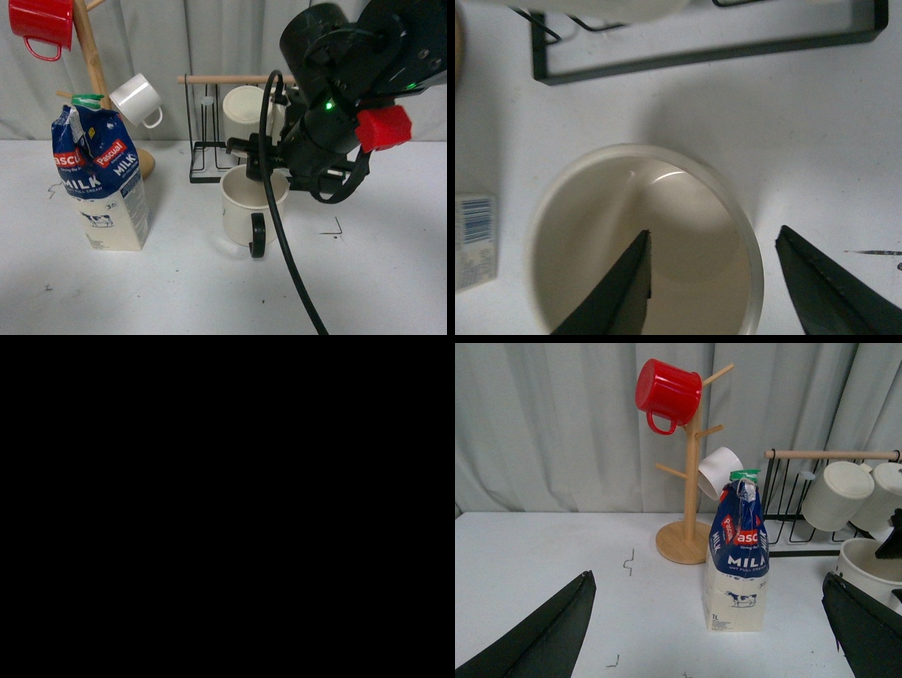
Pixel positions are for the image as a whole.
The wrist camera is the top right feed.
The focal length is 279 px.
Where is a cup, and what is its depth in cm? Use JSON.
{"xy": [595, 210], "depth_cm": 15.2}
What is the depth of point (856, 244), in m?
0.16
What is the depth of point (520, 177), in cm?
22.6
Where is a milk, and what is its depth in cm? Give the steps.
Pixel: (475, 240)
Opposite edges: (476, 194), (476, 285)
Size in pixels = 285 - 194 = 91 px
Real size ≈ 7.0 cm
Distance = focal length · real size / size in pixels = 279 · 7.0 / 91 = 21.5 cm
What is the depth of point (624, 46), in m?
0.20
